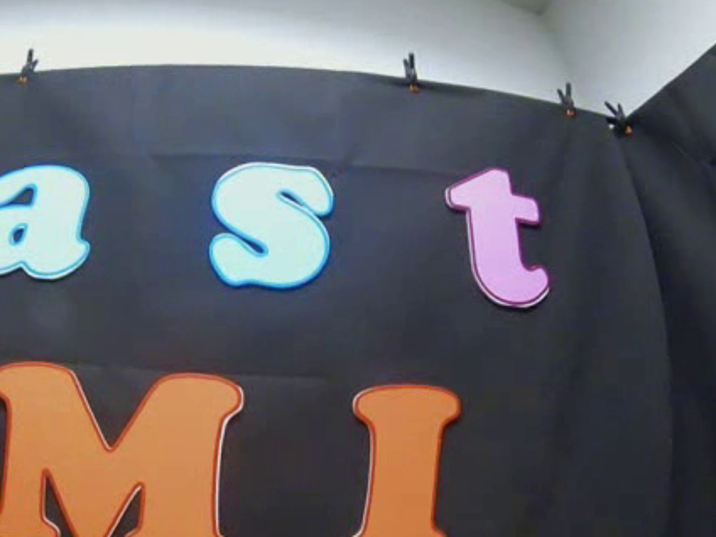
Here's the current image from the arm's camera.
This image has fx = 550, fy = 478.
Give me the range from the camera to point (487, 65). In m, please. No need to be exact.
1.56
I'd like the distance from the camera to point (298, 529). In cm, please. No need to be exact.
66
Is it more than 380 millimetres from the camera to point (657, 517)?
Yes
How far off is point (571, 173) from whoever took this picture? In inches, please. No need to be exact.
44
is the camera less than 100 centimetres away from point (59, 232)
Yes
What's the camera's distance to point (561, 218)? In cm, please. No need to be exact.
103
